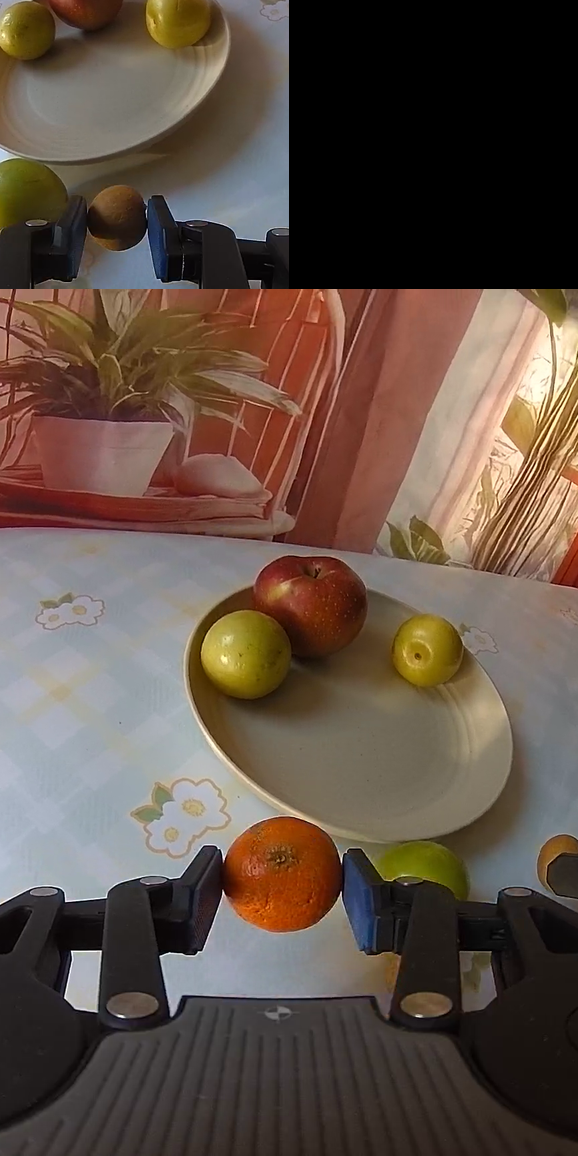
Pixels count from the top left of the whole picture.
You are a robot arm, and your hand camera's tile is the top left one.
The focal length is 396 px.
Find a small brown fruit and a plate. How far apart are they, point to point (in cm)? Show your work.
Small brown fruit: pixel (116, 217), depth ~ 13.6 cm
Plate: pixel (83, 109), depth ~ 27.4 cm
Offset across the image ~ 4.5 cm
Depth offset = 27.4 - 13.6 = 13.8 cm
Total distance = sqrt(offset across the image**2 + depth offset**2) = sqrt(4.5**2 + 13.8**2) = 14.5 cm
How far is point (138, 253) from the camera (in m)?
0.205
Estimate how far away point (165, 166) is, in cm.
23.5
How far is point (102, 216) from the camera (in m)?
0.137
